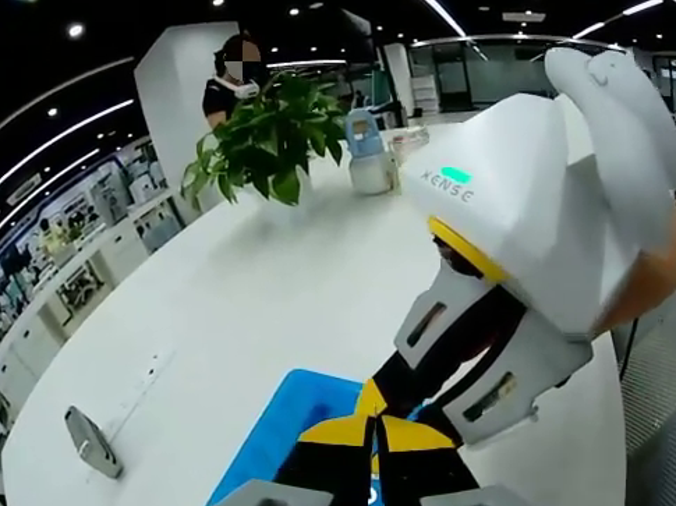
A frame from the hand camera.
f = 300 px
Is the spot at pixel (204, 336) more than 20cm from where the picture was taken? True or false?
true
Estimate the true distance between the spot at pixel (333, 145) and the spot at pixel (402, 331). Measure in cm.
approx. 54.5cm
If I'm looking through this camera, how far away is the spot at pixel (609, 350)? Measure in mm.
approx. 188mm
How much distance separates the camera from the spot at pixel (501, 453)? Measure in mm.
approx. 165mm
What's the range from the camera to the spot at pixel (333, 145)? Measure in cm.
approx. 61.3cm
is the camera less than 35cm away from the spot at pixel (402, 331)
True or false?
true
